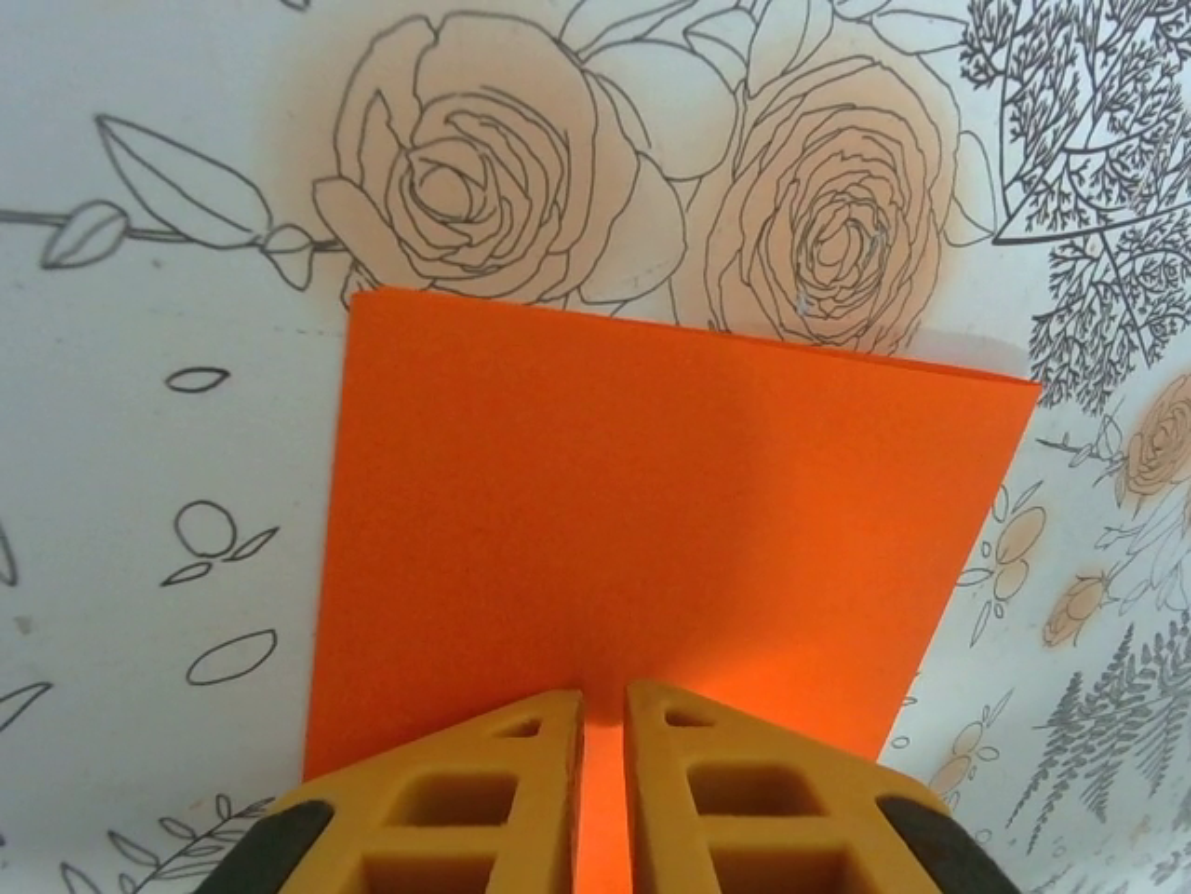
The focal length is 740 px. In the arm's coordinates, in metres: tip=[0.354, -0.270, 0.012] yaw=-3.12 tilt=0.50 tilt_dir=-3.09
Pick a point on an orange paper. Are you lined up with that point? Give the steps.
Orange paper: pixel (652, 522)
Going straight down, the gripper lands at: (602, 720)
Gap right in the image: about 0.007 m
Gap up in the image: about 0.028 m
Image right, in the arm's axes = (cos(yaw), sin(yaw)) = (cos(-3.12), sin(-3.12)) = (-1.000, -0.022)
Image up, in the arm's axes = (-sin(yaw), cos(yaw)) = (0.022, -1.000)
Move = gap right * image right + gap up * image up = 0.007 * (-1.000, -0.022) + 0.028 * (0.022, -1.000) = (-0.006, -0.028) m
Goal = tip + move = (0.354, -0.270) + (-0.006, -0.028) = (0.348, -0.298) m
Distance to move = sqrt((-0.006)^2 + (-0.028)^2) = 0.029 m
Lined up (within 0.02 m)? 0.029 >= 0.02, so no
